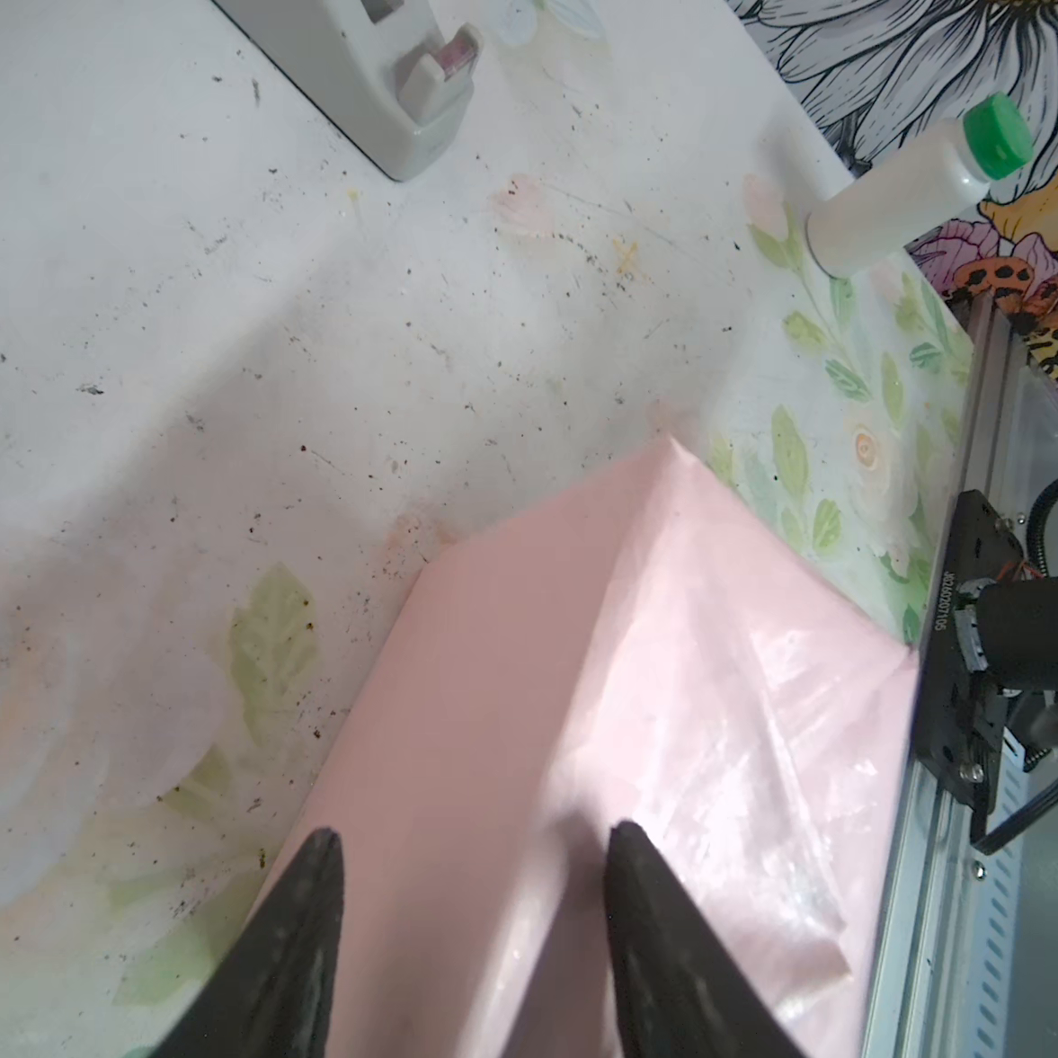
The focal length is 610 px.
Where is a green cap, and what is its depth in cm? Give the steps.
Location: (998, 137)
Edge pixels: (978, 104), (1018, 169)
Apparent span = sqrt((1018 - 978)^2 + (169 - 104)^2) = 76 px
Real span: about 4.0 cm
Distance = focal length * real span / apparent span = 610 * 4.0 / 76 = 32.1 cm
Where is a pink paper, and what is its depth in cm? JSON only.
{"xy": [626, 661], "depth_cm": 10.2}
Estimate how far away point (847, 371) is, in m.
0.404
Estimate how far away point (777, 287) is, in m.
0.385
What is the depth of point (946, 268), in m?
0.540
